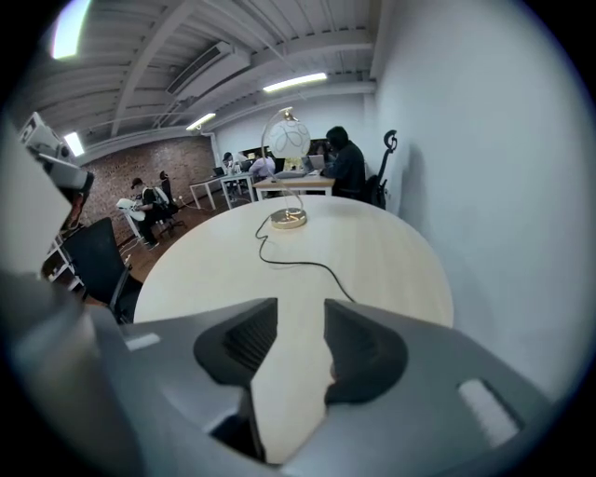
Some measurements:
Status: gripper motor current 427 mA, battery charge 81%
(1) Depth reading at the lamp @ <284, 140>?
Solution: 35.1 cm
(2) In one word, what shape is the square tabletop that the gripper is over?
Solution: Round
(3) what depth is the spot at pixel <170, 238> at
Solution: 226.3 cm
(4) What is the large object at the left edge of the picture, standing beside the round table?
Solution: It is a black office chair.
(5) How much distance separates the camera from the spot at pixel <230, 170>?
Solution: 258.1 cm
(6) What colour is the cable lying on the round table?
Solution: Black
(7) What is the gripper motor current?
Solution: 427 mA
